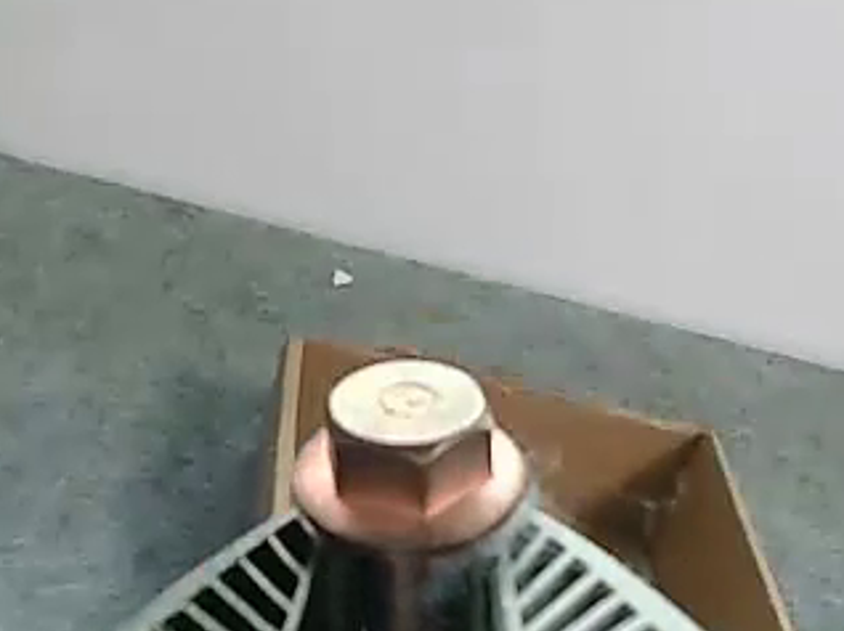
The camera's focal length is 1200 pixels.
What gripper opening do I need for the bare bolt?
The bare bolt measures 1.4 centimetres across.
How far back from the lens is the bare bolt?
From the look of it, the bare bolt is 10.5 centimetres from the camera.
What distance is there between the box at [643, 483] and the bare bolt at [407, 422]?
As the crow flies, the box at [643, 483] to the bare bolt at [407, 422] is 33.4 centimetres.
